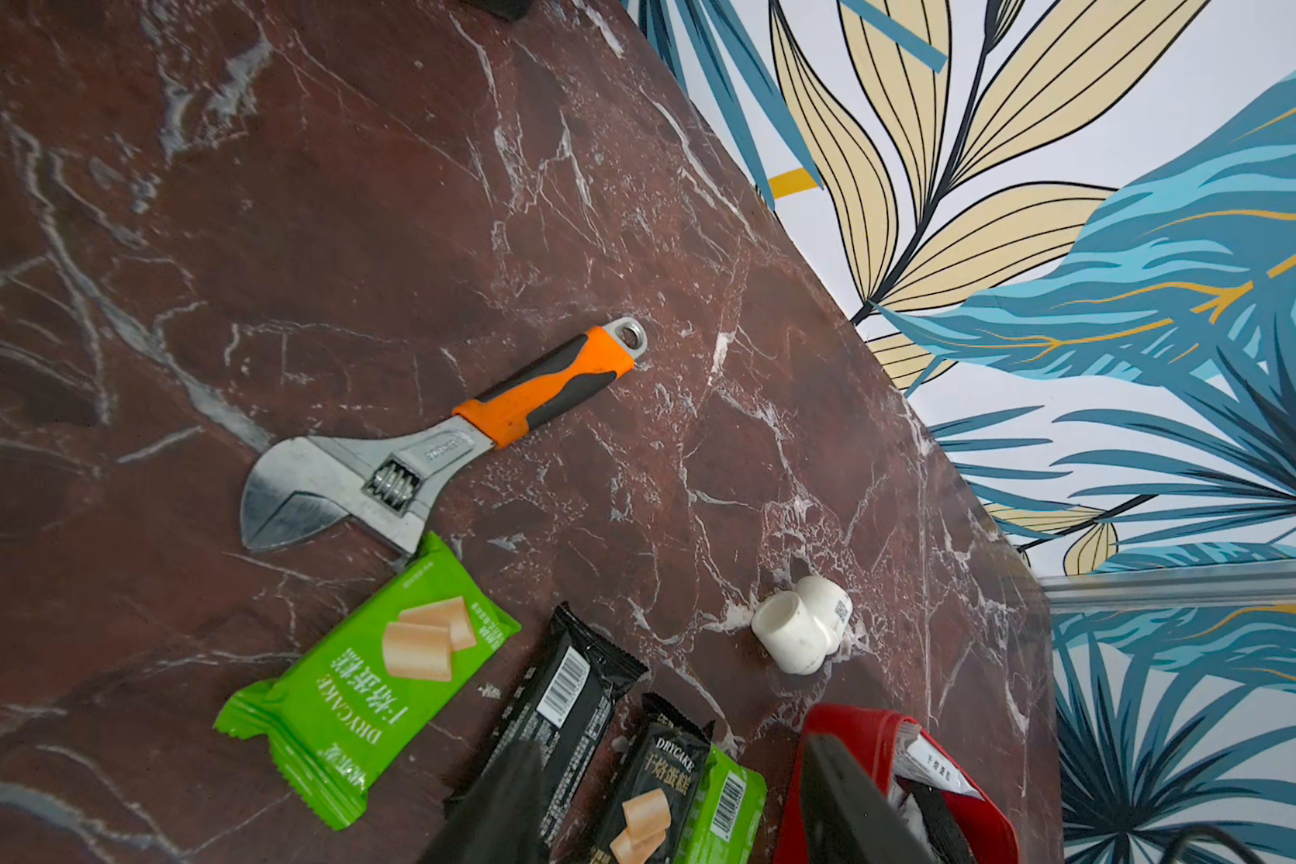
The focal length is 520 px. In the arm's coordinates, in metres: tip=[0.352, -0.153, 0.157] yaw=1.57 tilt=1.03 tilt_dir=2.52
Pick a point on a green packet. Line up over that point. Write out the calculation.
Green packet: at (358, 696)
Going straight down, the gripper lands at: (417, 701)
Error right in the picture ≈ -0.019 m
Error up in the picture ≈ 0.003 m
Picture right, in the arm's axes = (cos(yaw), sin(yaw)) = (cos(1.57), sin(1.57)) = (0.001, 1.000)
Picture up, in the arm's axes = (-sin(yaw), cos(yaw)) = (-1.000, 0.001)
Move = error right · picture right + error up · picture up = -0.019 · (0.001, 1.000) + 0.003 · (-1.000, 0.001) = (-0.003, -0.019) m
Target = tip + move = (0.352, -0.153) + (-0.003, -0.019) = (0.349, -0.172) m
Length of the move = √((-0.003)² + (-0.019)²) = 0.019 m
Already lined up (within 0.02 m)? 0.019 < 0.02, so yes
